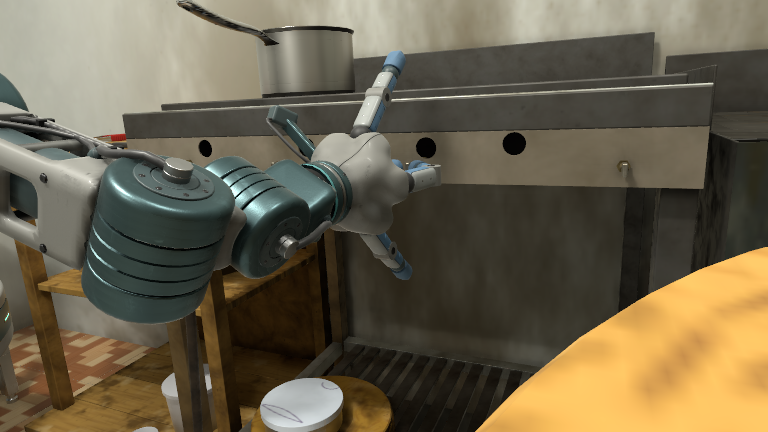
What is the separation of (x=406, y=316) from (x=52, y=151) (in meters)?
1.221

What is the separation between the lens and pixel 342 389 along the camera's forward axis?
113.4cm

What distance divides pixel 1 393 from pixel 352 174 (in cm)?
179.8

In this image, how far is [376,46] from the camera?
1.296m

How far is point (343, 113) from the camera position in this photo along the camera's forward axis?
639mm

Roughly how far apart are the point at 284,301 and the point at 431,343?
48.9cm

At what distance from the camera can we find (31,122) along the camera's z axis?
34.1cm

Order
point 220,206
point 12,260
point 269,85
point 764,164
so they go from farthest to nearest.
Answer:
point 12,260 > point 269,85 > point 764,164 > point 220,206

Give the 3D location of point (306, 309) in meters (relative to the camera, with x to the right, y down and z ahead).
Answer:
(-0.245, 0.296, 1.543)

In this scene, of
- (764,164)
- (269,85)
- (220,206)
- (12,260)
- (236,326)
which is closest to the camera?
(220,206)

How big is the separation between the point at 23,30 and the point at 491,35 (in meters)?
1.737

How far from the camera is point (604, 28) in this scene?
42.58 inches

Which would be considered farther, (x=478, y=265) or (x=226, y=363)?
(x=478, y=265)

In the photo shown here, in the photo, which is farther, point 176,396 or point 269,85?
point 176,396

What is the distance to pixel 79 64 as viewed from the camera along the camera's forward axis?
1.739 metres

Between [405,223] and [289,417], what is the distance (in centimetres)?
61.8

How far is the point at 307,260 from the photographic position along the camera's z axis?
1.405m

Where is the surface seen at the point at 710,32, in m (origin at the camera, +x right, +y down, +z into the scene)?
(0.675, -0.379, 1.009)

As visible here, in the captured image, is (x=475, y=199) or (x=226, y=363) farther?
(x=475, y=199)

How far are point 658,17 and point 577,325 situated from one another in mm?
742

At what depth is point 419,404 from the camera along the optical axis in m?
1.162

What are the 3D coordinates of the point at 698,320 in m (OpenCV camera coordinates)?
(0.043, 0.014, 0.067)

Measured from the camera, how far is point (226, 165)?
1.134 ft
